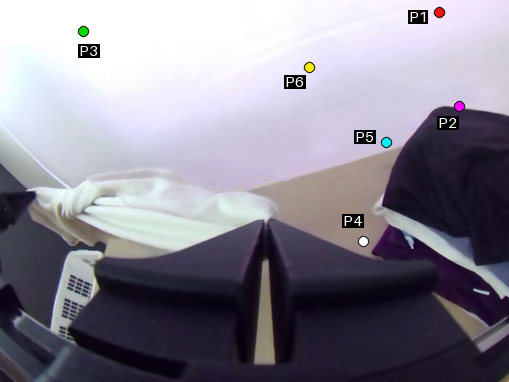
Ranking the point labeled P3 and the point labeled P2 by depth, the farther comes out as the point labeled P2.
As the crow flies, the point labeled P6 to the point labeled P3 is 518 millimeters.
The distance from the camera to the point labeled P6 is 421 millimeters.
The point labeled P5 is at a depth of 548 millimeters.
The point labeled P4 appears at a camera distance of 372 millimeters.
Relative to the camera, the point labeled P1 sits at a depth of 267 millimeters.
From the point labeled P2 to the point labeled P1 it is 257 millimeters.
